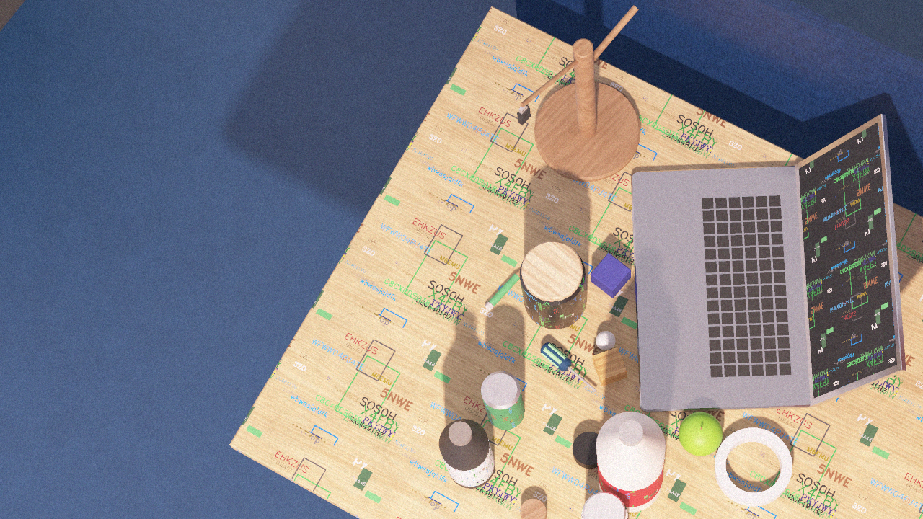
**which one closer to camera, the spot at column 71, row 215 or the screwdriver at column 559, row 360?**
the screwdriver at column 559, row 360

**Tell me the distance from the viewpoint to the spot at column 134, row 204. Don't use digits.**
four hundred six centimetres

**Find the depth of the laptop at column 768, row 280. Don't use digits.**
two hundred ninety-four centimetres

**What is the depth value of the cube at column 609, row 366? Don't use digits.**
two hundred ninety centimetres

